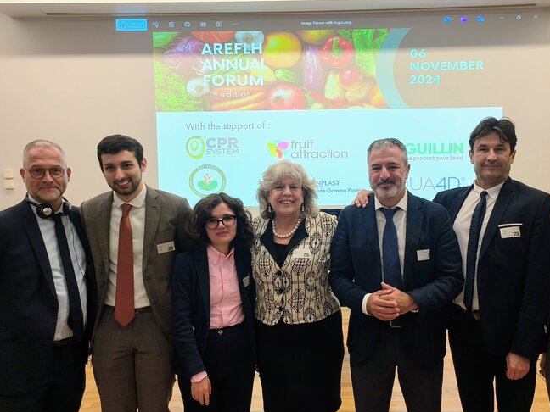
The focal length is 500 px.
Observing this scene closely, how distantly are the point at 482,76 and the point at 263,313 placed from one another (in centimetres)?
435

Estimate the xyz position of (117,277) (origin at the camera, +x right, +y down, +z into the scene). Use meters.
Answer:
(-0.68, 0.31, 2.22)

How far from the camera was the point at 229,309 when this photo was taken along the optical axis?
2.16 meters

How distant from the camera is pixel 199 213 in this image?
2.17m

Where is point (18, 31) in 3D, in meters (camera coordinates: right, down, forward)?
(-2.85, -1.94, 5.83)

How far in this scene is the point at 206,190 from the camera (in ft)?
18.5

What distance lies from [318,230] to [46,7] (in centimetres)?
464

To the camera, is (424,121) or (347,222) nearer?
(347,222)

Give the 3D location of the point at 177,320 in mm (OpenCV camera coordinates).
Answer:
(-406, 482, 2120)

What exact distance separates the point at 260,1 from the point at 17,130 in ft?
10.3

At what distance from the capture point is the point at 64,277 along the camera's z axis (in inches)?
85.6

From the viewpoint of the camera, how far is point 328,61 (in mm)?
5422

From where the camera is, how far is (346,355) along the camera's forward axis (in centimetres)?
402

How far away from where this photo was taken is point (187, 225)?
218cm

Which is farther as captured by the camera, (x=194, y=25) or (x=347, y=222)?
(x=194, y=25)

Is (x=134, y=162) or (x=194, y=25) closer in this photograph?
(x=134, y=162)

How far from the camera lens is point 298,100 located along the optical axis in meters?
5.47

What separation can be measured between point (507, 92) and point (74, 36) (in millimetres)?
4845

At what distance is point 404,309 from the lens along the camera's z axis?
6.47ft

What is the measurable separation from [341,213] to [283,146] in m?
3.35

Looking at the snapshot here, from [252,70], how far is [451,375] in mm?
3697
